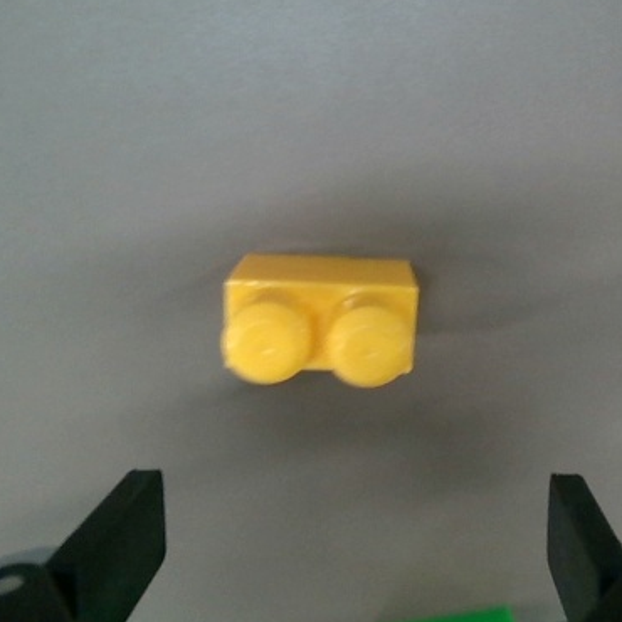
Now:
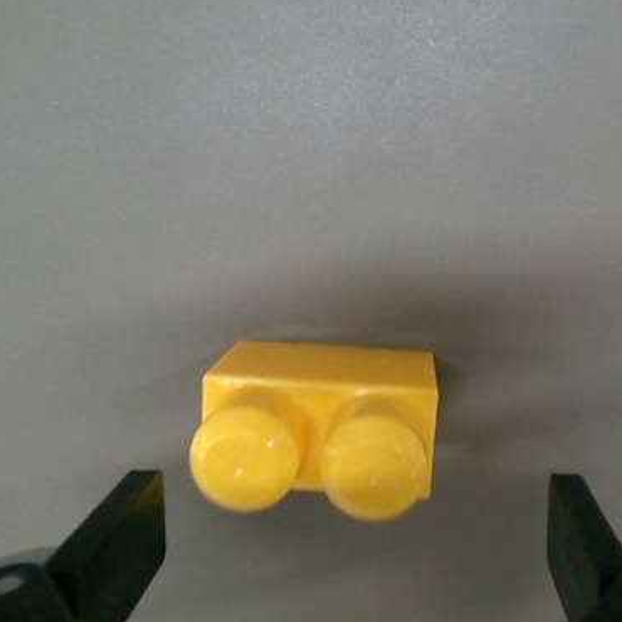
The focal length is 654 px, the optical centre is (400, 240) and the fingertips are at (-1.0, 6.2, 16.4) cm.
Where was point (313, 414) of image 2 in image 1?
[317, 307]
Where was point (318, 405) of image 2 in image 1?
[321, 301]
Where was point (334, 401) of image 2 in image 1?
[334, 298]
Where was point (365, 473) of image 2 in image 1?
[362, 350]
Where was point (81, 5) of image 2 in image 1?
out of view
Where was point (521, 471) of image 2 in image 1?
[484, 354]
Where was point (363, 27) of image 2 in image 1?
out of view
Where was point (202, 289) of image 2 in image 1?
[213, 212]
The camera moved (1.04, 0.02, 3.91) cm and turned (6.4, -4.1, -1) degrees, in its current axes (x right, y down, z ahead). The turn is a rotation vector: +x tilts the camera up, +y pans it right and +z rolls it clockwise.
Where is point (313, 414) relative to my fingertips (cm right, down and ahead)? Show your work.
Same point in image 1: (317, 307)
Lens distortion: small
Corrected for the turn = (317, 307) rotated by (-6.4, 4.1, 1) degrees = (361, 380)
Disparity in x = 361 - 313 = 48 px
Pixels from centre = 361 - 400 = -39 px
Depth = (focal length * move right - pixels from centre * move ahead) / disparity = (654 * 1.04 - (-39) * 3.91) / 48 = (680.16 - (-152.49)) / 48 = 832.65 / 48 = 17.3 cm
Right of the camera = (x - centre x) * depth / focal length = (313 - 400) * 17.3 / 654 = -2.3 cm
Down from the camera = (y - centre y) * depth / focal length = (414 - 240) * 17.3 / 654 = 4.6 cm
From the fingertips = (right, down, depth) - fingertips = (-2.3, 4.6, 17.3) - (-1.0, 6.2, 16.4) = (-1.3, -1.6, 0.9) cm
Between the fingers? maybe
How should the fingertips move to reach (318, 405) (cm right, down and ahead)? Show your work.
Same point in image 1: (321, 301)
Lens distortion: small
Corrected for the turn = (321, 301) rotated by (-6.4, 4.1, 1) degrees = (366, 374)
Disparity in x = 366 - 318 = 48 px
Pixels from centre = 366 - 400 = -34 px
Depth = (focal length * move right - pixels from centre * move ahead) / disparity = (654 * 1.04 - (-34) * 3.91) / 48 = (680.16 - (-132.94)) / 48 = 813.1 / 48 = 16.9 cm
Right of the camera = (x - centre x) * depth / focal length = (318 - 400) * 16.9 / 654 = -2.1 cm
Down from the camera = (y - centre y) * depth / focal length = (405 - 240) * 16.9 / 654 = 4.3 cm
From the fingertips = (right, down, depth) - fingertips = (-2.1, 4.3, 16.9) - (-1.0, 6.2, 16.4) = (-1.1, -1.9, 0.5) cm
Between the fingers? no
